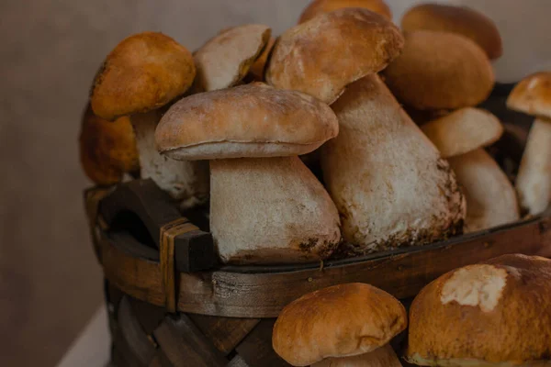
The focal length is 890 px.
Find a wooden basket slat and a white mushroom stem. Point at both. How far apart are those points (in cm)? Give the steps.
Wooden basket slat: pixel (224, 329), depth ≈ 48.3 cm
White mushroom stem: pixel (270, 212), depth ≈ 48.7 cm
Offset in the image plane ≈ 6.9 cm
Depth offset = 48.7 − 48.3 = 0.4 cm
Total distance = √(offset in the image plane² + depth offset²) = √(6.9² + 0.4²) = 6.9 cm
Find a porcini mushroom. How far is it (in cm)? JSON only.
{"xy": [259, 171], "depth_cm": 48.7}
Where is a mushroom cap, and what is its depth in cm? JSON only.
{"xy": [245, 125], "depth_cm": 44.2}
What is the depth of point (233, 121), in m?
0.443
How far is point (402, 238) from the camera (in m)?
0.524
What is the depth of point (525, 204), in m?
0.605
